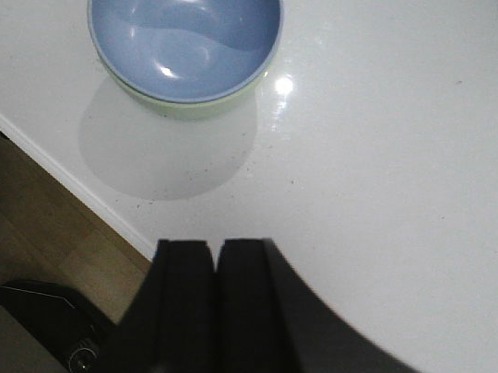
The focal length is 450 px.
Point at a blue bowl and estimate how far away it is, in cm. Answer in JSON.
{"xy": [184, 14], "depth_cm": 36.8}
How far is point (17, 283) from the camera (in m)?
1.030
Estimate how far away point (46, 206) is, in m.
1.134
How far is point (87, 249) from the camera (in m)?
1.092
